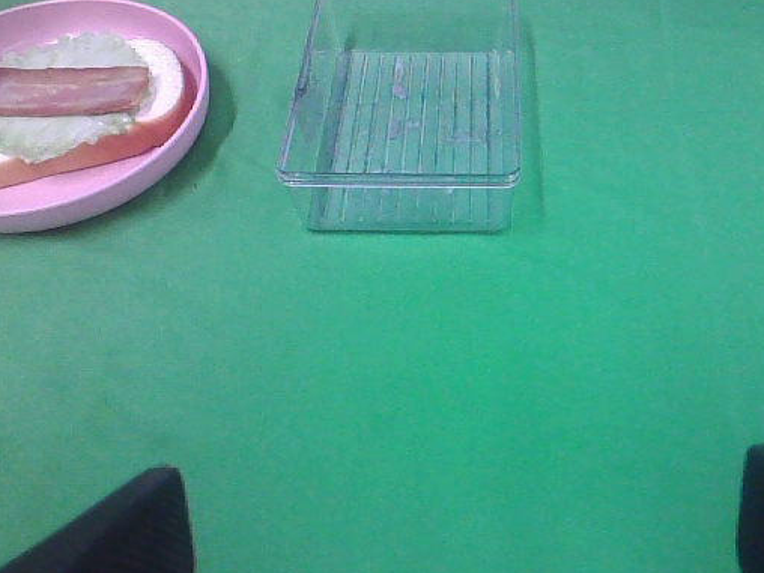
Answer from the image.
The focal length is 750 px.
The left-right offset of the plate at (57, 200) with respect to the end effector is 215 millimeters to the left.
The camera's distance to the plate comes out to 424 millimeters.
